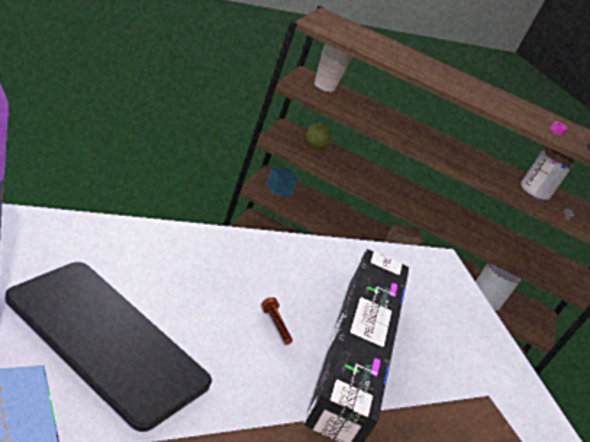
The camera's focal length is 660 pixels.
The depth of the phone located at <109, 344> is 45.5 centimetres.
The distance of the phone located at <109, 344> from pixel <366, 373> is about 18.6 centimetres.
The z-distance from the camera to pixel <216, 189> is 214.7 centimetres.
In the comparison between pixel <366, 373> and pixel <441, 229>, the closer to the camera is pixel <366, 373>.
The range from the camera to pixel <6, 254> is 50.5 centimetres.
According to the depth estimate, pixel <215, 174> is 221.5 centimetres from the camera.
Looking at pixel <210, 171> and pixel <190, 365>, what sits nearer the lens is pixel <190, 365>.
